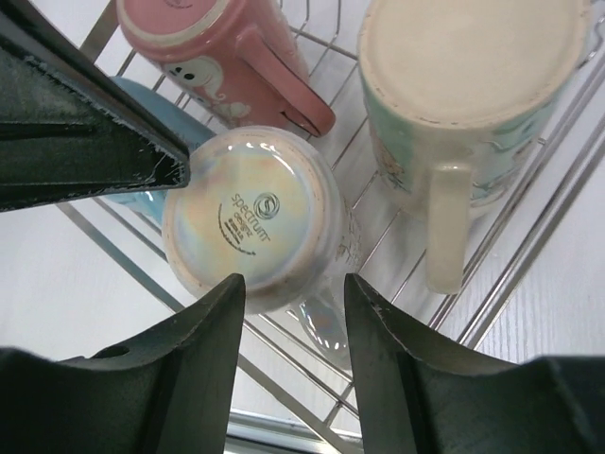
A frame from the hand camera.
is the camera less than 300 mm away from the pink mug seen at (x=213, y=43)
yes
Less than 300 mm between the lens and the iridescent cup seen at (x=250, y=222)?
yes
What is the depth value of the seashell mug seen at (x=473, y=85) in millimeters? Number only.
123
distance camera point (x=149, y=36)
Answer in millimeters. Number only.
196
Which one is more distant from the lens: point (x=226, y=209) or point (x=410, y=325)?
point (x=226, y=209)
